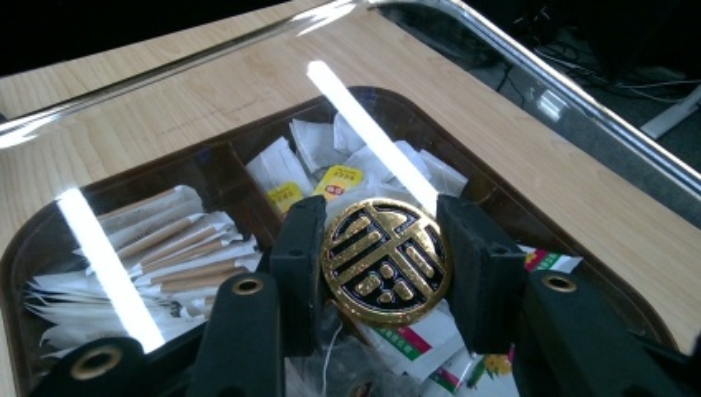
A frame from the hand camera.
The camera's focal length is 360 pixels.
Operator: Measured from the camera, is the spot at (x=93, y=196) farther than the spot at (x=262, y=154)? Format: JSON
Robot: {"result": false}
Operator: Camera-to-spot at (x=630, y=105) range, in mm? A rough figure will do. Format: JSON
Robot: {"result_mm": 1467}
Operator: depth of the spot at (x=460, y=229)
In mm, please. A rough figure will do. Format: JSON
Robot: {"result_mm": 84}
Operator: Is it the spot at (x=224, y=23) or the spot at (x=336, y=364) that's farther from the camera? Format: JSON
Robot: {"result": "spot at (x=224, y=23)"}
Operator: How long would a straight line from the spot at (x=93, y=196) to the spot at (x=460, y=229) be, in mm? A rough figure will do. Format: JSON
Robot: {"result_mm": 204}
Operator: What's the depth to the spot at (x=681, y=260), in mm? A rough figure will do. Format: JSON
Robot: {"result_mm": 274}
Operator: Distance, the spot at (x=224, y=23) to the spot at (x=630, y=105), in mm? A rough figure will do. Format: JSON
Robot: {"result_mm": 1678}
